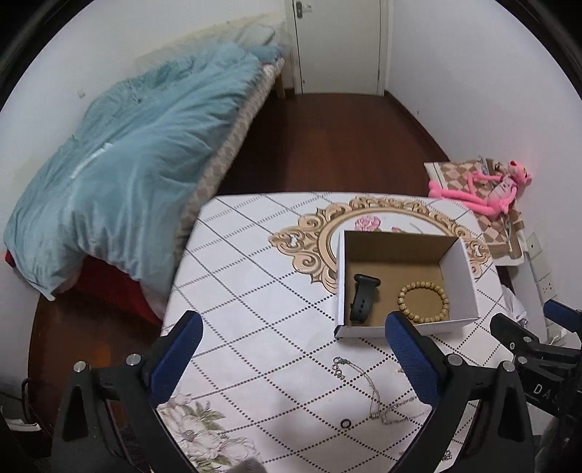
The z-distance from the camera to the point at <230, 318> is 29 centimetres.
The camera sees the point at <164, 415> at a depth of 21 centimetres.
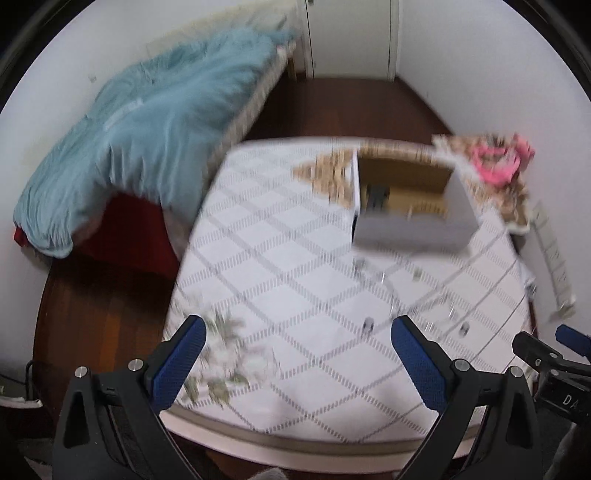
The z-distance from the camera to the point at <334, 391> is 22 centimetres.
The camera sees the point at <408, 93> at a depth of 154 centimetres.
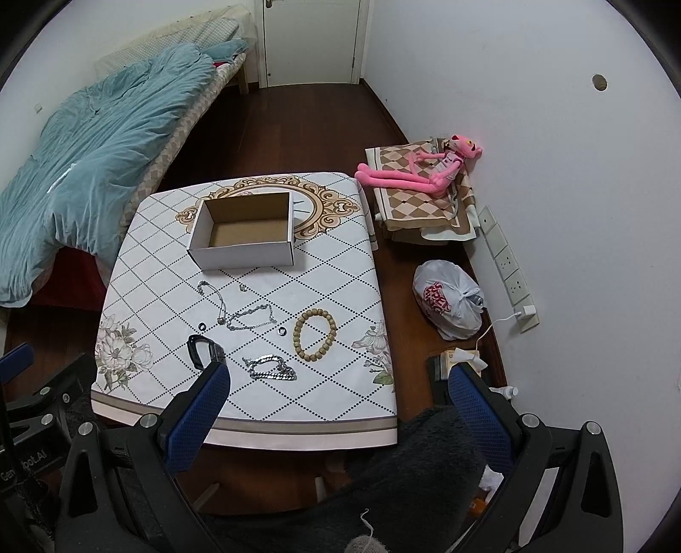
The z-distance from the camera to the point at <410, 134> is 128 centimetres.
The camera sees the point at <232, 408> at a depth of 34 centimetres.
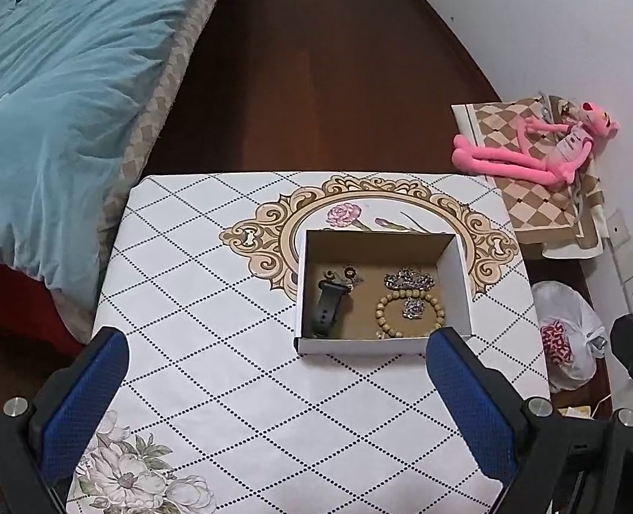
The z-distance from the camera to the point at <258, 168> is 110 centimetres.
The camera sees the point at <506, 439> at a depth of 7 centimetres.
